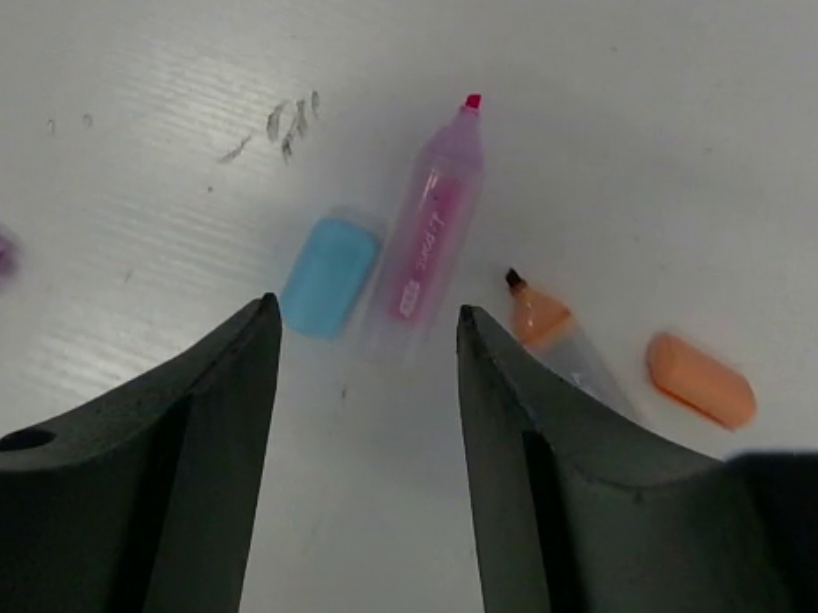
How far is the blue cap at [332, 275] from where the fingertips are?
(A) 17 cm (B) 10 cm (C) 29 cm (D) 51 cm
(B)
